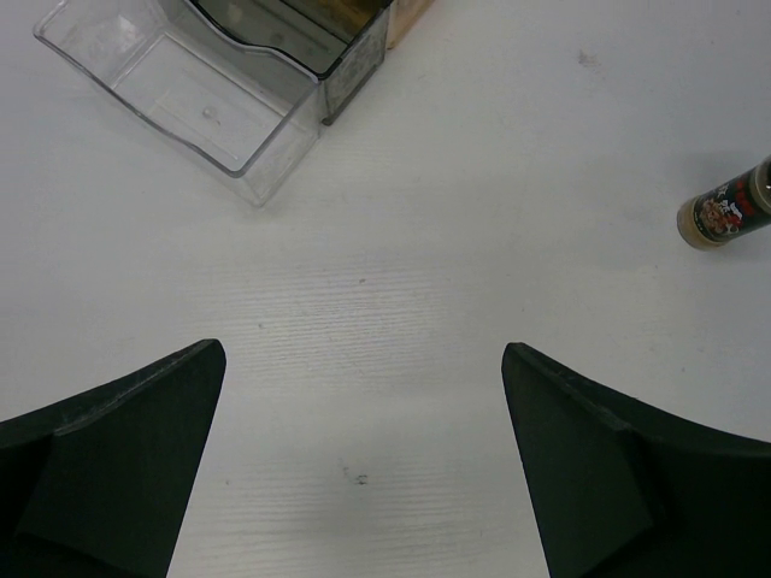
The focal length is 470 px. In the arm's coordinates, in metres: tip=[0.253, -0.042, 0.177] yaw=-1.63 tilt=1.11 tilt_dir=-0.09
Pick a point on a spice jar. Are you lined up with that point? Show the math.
Spice jar: pixel (735, 210)
Where the gripper would land if lowered straight down: (356, 378)
Offset right in the picture ≈ 0.235 m
Offset up in the picture ≈ 0.102 m
Picture right, in the arm's axes = (cos(yaw), sin(yaw)) = (cos(-1.63), sin(-1.63)) = (-0.059, -0.998)
Picture up, in the arm's axes = (-sin(yaw), cos(yaw)) = (0.998, -0.059)
Move = offset right × picture right + offset up × picture up = 0.235 × (-0.059, -0.998) + 0.102 × (0.998, -0.059) = (0.088, -0.241) m
New position = tip + move = (0.253, -0.042) + (0.088, -0.241) = (0.341, -0.283) m
Distance to move = √(0.088² + (-0.241)²) = 0.257 m
Lined up (within 0.02 m)? 0.257 ≥ 0.02, so no
